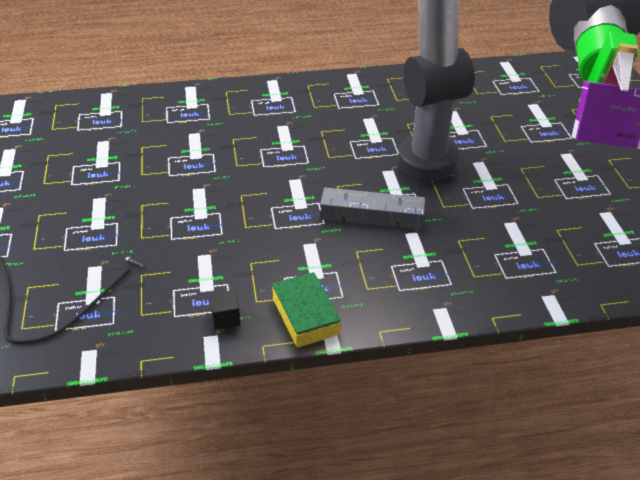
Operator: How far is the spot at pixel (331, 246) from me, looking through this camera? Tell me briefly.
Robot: Close to 1.32 m.
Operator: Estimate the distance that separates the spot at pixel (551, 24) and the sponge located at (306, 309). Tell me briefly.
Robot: My estimate is 0.54 m.
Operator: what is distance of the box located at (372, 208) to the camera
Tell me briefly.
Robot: Depth: 1.34 m.
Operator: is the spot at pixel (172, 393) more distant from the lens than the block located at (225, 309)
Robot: Yep
